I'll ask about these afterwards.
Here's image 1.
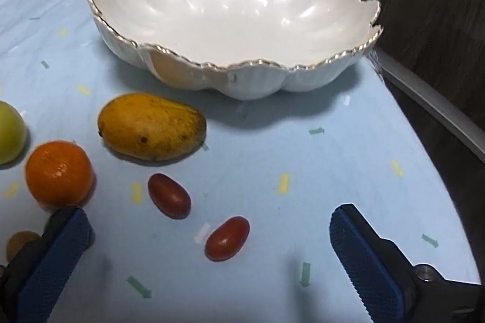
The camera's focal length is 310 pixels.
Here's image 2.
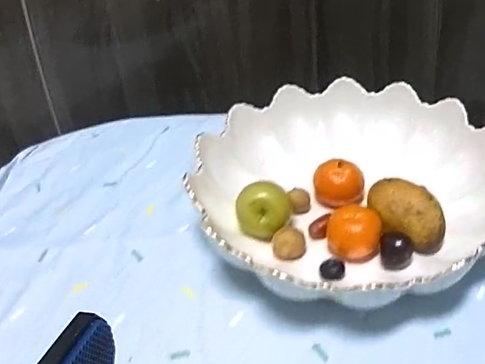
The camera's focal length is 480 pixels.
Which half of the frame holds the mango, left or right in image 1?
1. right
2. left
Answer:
2
